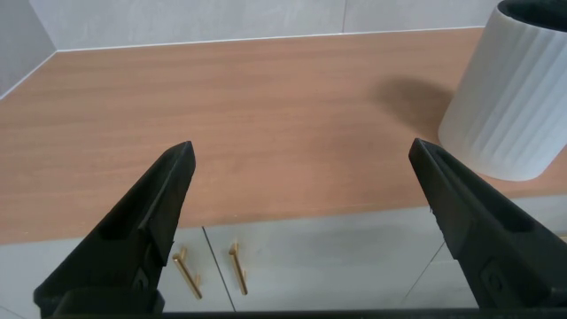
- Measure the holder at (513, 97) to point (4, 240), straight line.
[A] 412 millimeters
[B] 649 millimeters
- [B]
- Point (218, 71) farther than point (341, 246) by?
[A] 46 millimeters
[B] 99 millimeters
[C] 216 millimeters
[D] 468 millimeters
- [C]
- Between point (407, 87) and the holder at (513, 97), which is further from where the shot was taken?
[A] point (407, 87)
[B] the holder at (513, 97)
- [A]
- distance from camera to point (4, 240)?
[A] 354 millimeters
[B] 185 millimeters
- [A]
